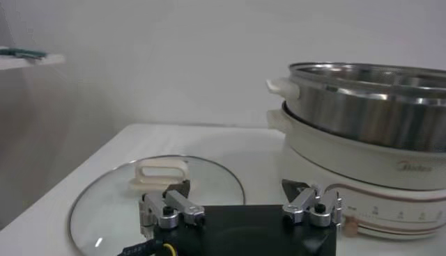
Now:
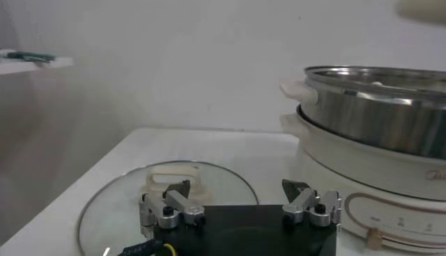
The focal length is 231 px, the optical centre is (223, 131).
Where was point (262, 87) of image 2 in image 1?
[252, 84]
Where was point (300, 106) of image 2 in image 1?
[285, 102]
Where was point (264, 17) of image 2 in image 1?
[254, 15]
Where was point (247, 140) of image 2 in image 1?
[237, 135]
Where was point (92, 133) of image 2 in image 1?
[84, 129]
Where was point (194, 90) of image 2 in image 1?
[186, 87]
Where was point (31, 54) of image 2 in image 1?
[23, 51]
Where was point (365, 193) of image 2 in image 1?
[343, 183]
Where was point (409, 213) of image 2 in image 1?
[384, 202]
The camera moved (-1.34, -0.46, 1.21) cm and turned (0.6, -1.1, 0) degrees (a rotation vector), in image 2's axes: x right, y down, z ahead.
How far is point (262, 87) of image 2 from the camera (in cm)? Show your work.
Match in image 1: (252, 84)
Lens distortion: small
With the camera's turn undone = (252, 84) rotated by (-0.6, 1.1, 0) degrees = (256, 86)
Parallax in x = 256 - 262 = -6 px, too small to triangulate
Depth ≈ 66.7 cm
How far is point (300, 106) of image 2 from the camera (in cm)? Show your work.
Match in image 1: (285, 102)
Lens distortion: small
With the camera's turn undone = (285, 102) rotated by (-0.6, 1.1, 0) degrees = (290, 104)
Parallax in x = 290 - 300 = -10 px
Pixels from centre = 290 - 223 = 67 px
Depth = (focal length × move right - pixels from centre × move ahead) / parallax = (231 × (-1.34) - 67 × 1.21) / (-10) = (-309.54 - 81.07) / (-10) = -390.61 / (-10) = 39.1 cm
